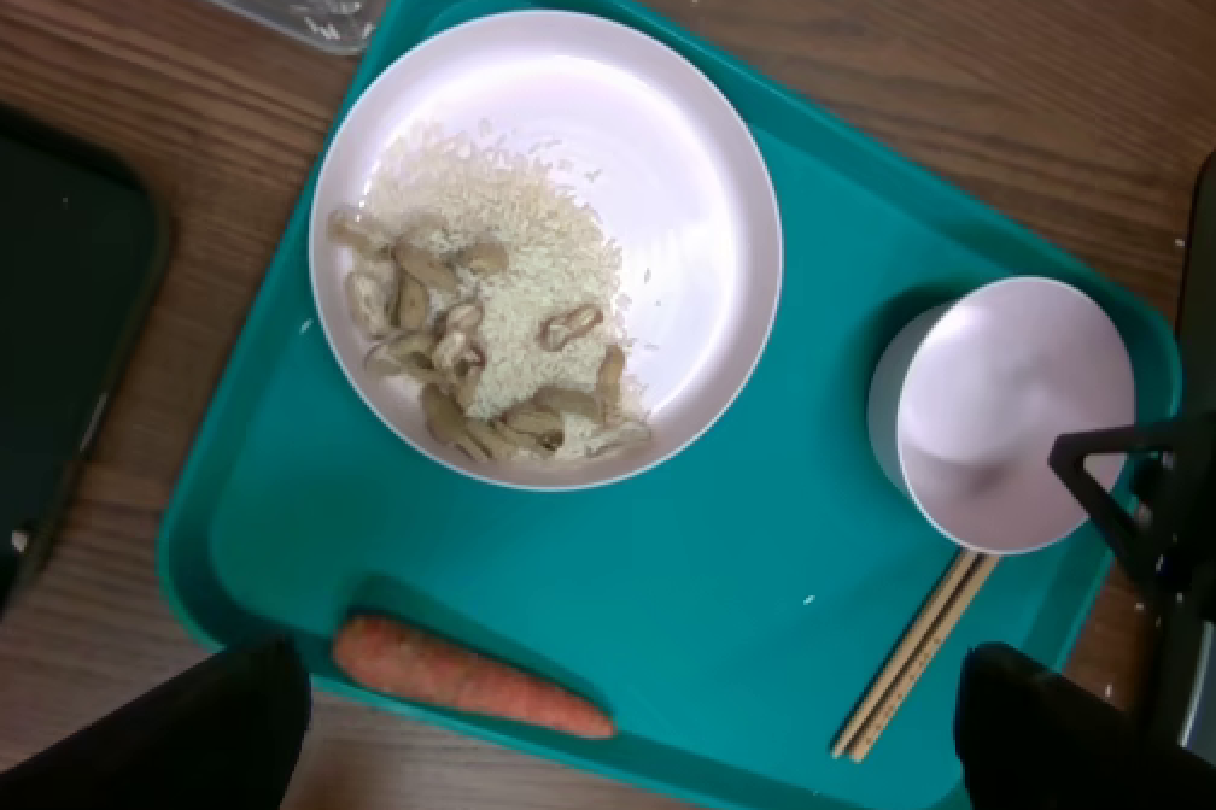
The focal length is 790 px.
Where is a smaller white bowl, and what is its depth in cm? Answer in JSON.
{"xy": [1004, 377], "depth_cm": 37.5}
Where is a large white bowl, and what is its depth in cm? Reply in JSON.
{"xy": [565, 78], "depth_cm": 31.1}
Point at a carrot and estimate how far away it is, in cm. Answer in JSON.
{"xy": [394, 656], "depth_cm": 30.4}
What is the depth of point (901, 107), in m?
0.358
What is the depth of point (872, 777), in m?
0.395
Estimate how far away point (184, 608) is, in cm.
29.7
